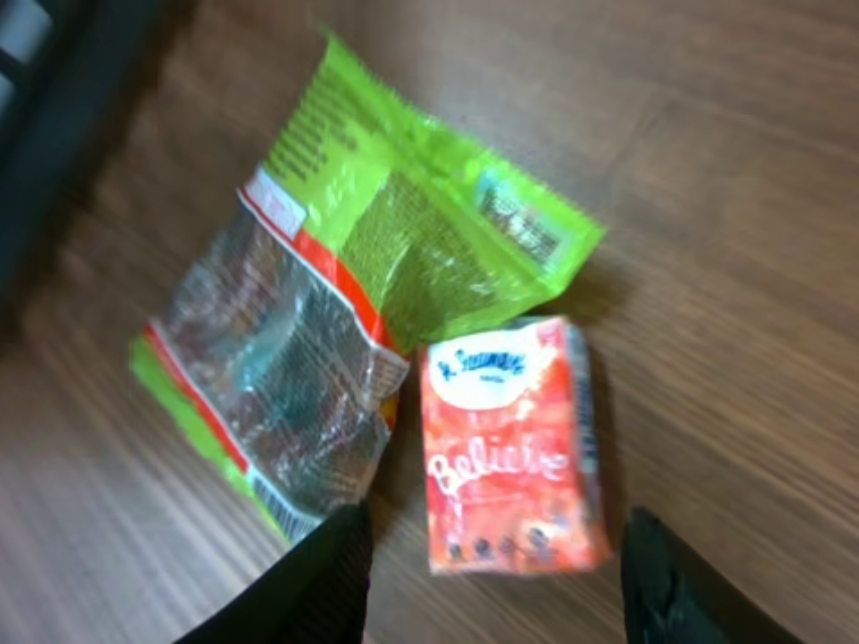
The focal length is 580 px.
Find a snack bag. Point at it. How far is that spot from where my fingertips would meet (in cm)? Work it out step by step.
Where the fingertips would meet: at (494, 534), depth ≈ 9.5 cm
Snack bag: at (507, 396), depth ≈ 17.7 cm
Ahead = object depth - fingertip depth = 17.7 - 9.5 = 8.2 cm
Right of the fingertips ≈ 0.4 cm
Down from the fingertips ≈ -1.2 cm
Total distance = √(ahead² + right² + down²) = √(8.2² + 0.4² + (-1.2)²) = 8.3 cm
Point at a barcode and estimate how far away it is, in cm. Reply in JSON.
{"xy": [283, 516], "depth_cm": 19.8}
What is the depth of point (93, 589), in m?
0.24
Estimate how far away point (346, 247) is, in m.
0.20
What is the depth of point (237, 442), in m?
0.20
